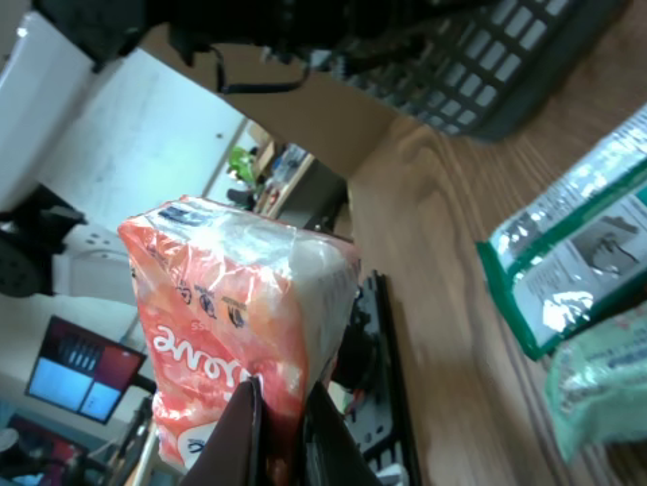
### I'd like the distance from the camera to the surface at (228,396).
Somewhere near 0.09 metres.

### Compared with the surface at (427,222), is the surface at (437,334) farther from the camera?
No.

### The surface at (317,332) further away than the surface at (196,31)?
No.

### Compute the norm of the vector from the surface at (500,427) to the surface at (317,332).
Roughly 0.31 metres.

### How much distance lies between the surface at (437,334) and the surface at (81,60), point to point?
0.39 metres or so.

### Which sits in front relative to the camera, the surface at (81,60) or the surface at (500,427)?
Going with the surface at (81,60).

